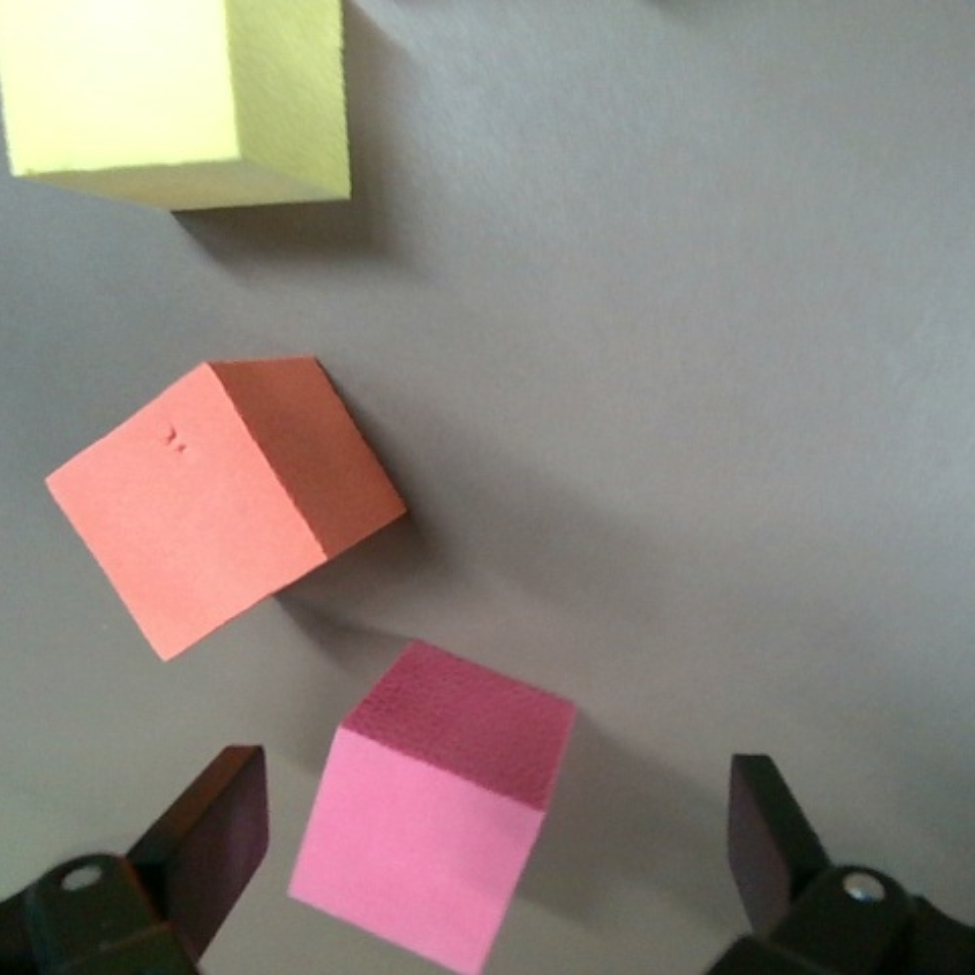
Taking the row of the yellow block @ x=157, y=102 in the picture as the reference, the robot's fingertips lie below it.
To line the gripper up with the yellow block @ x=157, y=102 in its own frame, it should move 3.2 in to the left and 6.0 in up.
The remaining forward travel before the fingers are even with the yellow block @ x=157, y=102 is 1.2 in.
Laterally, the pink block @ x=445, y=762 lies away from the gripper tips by 0.7 in to the left.
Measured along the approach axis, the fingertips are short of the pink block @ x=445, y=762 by 1.8 in.
